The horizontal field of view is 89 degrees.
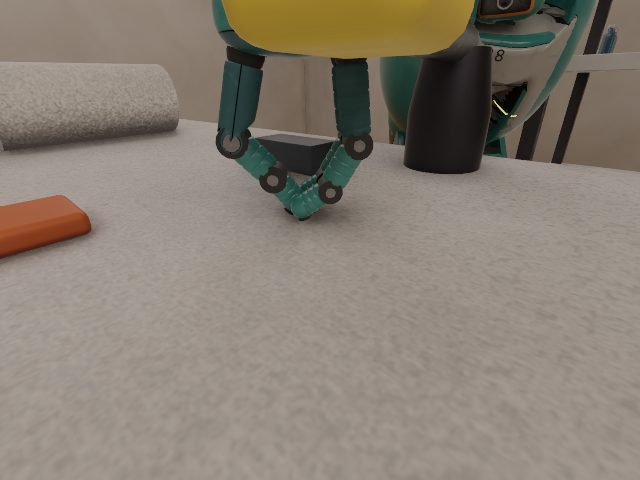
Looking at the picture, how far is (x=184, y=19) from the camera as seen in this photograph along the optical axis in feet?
8.340

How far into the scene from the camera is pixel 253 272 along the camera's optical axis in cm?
16.2

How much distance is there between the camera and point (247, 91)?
188 mm

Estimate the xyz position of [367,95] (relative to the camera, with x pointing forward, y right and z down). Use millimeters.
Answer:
(185, 27, -83)

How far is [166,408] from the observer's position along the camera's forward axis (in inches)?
3.75

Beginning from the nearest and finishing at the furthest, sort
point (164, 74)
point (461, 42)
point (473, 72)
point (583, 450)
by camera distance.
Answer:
point (583, 450) → point (461, 42) → point (473, 72) → point (164, 74)

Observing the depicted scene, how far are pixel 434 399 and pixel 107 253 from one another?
18.2 centimetres

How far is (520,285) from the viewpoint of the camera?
0.147 m

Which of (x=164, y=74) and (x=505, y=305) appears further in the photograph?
(x=164, y=74)

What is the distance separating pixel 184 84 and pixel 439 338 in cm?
311.3

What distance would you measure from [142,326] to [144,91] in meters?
0.567

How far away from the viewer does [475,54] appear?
282 millimetres

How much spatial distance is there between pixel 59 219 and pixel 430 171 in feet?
0.993

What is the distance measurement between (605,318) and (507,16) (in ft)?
2.000

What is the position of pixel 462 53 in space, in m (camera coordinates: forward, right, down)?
(0.261, 0.115, -0.151)

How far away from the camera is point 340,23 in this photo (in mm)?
87

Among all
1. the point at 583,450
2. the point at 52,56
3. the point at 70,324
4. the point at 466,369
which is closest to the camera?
the point at 583,450

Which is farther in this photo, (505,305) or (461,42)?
(461,42)

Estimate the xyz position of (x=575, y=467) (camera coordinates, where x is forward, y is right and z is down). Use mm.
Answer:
(79, 62, 55)

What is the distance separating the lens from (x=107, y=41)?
2.232m

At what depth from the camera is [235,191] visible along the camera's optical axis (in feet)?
0.929

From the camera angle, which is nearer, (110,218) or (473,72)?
(110,218)

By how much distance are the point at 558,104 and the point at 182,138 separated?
8.435 feet
